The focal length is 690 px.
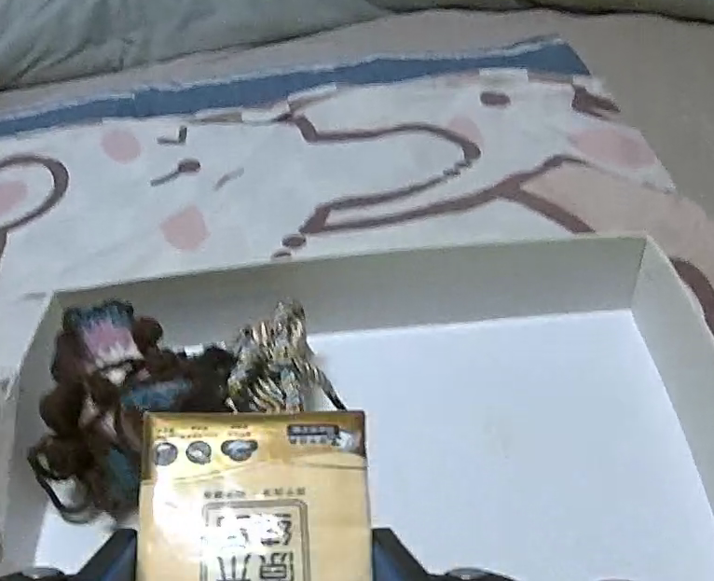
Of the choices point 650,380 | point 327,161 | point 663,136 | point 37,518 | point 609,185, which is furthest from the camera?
point 663,136

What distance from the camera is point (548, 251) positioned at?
1.125 ft

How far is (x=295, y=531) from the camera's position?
123 mm

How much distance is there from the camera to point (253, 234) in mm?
434

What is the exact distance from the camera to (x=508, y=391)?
32.7cm

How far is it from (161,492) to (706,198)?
0.467 m

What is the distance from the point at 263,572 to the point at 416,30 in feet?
2.177

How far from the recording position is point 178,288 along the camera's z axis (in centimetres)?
34.1

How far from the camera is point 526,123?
1.641ft

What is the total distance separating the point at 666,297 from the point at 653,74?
1.263ft

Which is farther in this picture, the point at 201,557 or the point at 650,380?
the point at 650,380

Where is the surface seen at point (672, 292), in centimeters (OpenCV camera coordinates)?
(15.4, -0.3, 31.4)

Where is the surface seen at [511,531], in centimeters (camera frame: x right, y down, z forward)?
(6.6, 9.8, 27.1)

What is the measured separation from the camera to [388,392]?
0.331m

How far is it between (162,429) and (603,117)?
0.472 metres

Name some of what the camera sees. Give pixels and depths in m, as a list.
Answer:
- gold packet [255,563]: 0.118 m
- white box [693,326]: 0.295 m

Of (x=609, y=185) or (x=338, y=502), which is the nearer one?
(x=338, y=502)

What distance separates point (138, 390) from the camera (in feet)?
0.880
